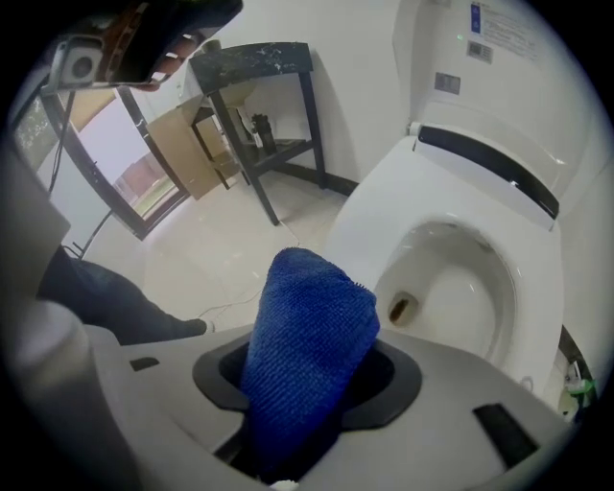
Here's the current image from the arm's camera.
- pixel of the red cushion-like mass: no red cushion-like mass in this image
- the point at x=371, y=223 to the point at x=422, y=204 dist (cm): 8.9
